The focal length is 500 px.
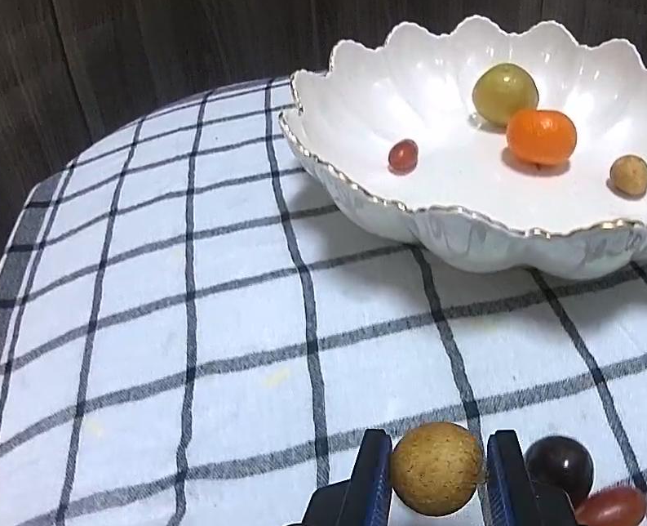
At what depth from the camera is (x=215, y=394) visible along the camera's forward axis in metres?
0.22

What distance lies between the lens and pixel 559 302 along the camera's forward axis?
0.750ft

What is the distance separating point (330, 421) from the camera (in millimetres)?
200

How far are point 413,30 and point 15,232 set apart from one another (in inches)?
13.56

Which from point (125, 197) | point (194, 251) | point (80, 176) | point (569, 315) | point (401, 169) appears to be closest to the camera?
point (569, 315)

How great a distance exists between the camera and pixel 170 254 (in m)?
0.30

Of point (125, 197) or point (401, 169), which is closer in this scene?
point (401, 169)

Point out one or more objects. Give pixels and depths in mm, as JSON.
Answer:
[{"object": "cloth", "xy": [201, 332], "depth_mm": 246}, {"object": "bowl", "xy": [609, 244], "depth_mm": 175}, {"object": "red fruit", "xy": [609, 510], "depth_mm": 135}, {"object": "tan fruit", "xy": [438, 468], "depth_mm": 100}]

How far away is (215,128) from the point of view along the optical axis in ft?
1.36

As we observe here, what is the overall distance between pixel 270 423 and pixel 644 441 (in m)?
0.16

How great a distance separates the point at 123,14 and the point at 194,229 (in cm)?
39.4

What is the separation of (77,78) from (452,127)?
0.44 metres

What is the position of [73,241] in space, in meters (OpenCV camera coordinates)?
(-0.178, -0.019, 0.323)

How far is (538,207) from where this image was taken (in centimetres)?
27.4

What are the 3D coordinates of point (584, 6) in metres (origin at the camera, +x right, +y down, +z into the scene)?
(0.310, -0.342, 0.520)

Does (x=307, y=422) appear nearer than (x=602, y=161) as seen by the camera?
Yes

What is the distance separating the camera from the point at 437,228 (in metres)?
0.19

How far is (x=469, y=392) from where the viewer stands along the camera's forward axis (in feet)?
0.65
